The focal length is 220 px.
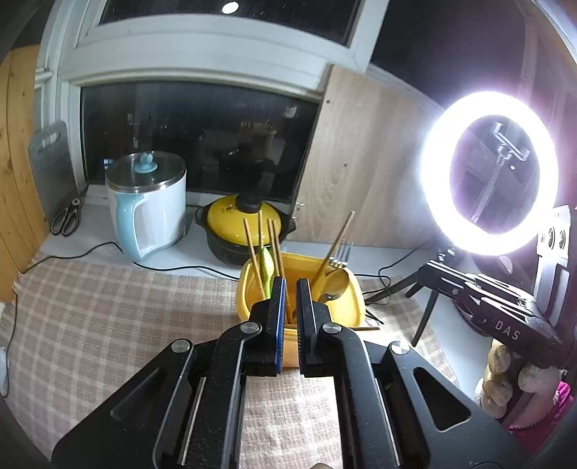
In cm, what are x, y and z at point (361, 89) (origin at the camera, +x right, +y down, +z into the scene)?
(15.5, -30.2, 39.0)

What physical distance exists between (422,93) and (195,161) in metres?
0.662

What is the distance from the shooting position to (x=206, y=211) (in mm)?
427

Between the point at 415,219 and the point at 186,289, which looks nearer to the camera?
the point at 186,289

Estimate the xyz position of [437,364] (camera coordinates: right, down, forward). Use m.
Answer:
(0.328, 0.298, 0.340)

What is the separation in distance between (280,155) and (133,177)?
360 mm

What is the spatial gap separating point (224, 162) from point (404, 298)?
579 millimetres

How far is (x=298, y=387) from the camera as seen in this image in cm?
27.9

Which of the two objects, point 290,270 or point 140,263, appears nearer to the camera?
point 290,270

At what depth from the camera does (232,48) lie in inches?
12.31

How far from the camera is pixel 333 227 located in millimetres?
570

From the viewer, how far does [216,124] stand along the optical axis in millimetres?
470

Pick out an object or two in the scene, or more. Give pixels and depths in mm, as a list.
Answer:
- golden spoon (335, 283): 297 mm

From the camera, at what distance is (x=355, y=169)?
492 mm

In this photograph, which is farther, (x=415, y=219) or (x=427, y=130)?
(x=415, y=219)

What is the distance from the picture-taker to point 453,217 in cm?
27.8

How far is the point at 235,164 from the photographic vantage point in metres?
0.547

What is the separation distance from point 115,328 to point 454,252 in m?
0.594
